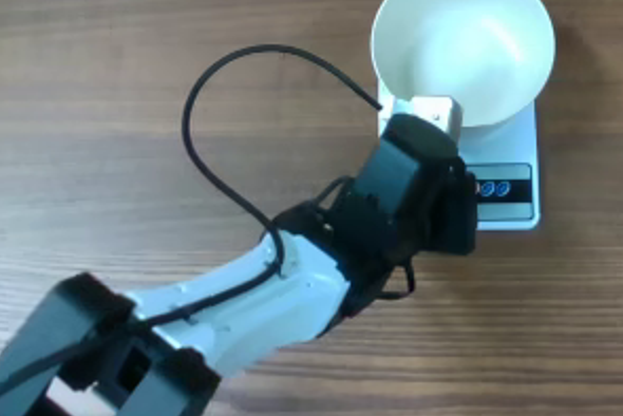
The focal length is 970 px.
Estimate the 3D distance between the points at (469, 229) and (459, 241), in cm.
1.5
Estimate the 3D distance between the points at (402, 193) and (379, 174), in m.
0.02
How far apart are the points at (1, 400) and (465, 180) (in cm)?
42.5
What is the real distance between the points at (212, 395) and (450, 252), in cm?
37.2
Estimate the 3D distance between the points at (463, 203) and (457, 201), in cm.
0.6
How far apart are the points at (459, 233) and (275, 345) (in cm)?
24.8
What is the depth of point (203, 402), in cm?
45.2
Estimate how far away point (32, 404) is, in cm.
44.9
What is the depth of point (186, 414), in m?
0.44
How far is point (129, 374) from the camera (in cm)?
48.0
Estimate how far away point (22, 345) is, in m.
0.46
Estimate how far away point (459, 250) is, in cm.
80.0
